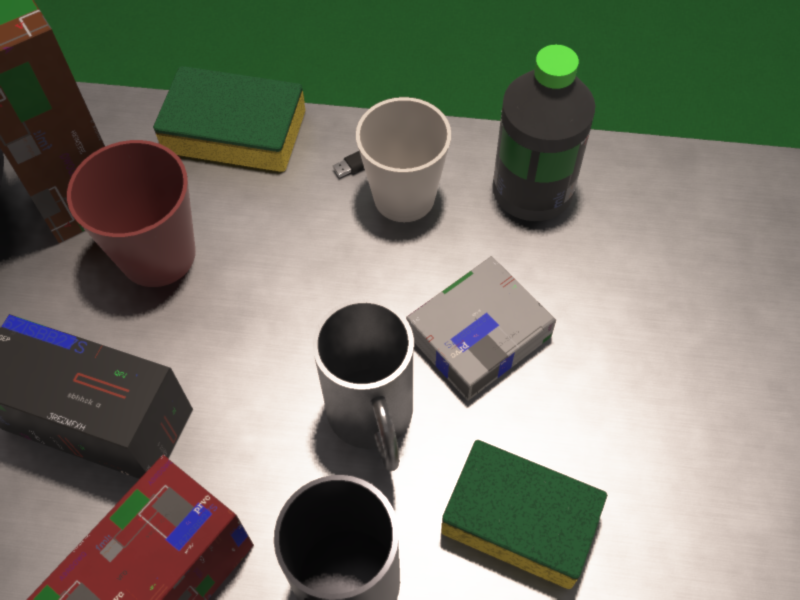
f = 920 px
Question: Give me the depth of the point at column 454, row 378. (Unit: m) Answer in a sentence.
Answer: The depth is 0.688 metres.

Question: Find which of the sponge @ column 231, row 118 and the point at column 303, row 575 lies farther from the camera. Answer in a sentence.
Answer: That would be the sponge @ column 231, row 118.

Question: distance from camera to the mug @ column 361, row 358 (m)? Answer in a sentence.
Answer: It's roughly 0.686 metres from the lens.

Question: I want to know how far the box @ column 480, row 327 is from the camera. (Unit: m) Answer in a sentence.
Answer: I'd say 0.692 metres.

